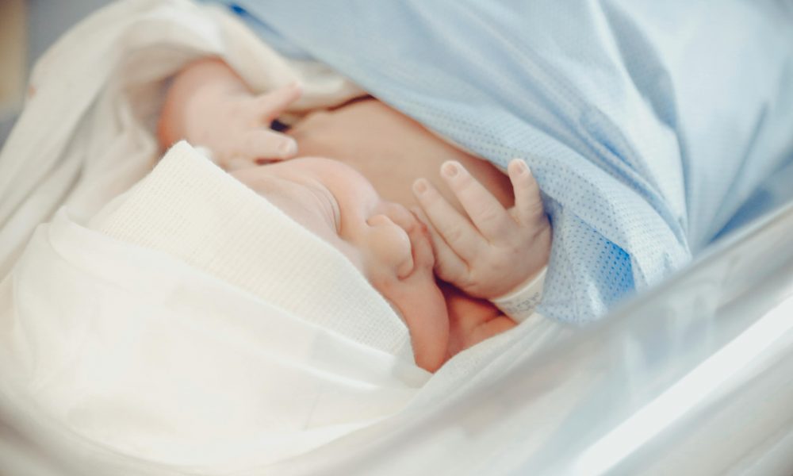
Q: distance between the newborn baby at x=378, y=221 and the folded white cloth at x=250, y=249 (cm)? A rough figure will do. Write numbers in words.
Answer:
seven centimetres
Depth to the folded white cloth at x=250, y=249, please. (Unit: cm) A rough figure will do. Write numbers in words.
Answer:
forty-eight centimetres
